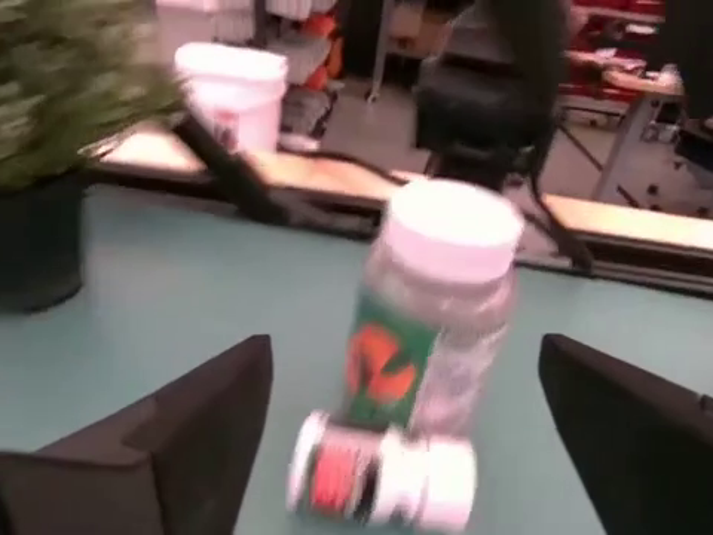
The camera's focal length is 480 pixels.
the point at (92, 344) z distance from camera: 9.6 in
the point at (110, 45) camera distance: 7.5 in
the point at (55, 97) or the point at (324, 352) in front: The point at (55, 97)
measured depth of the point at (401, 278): 6.8 in
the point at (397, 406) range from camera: 7.6 in
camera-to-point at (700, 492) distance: 2.4 in
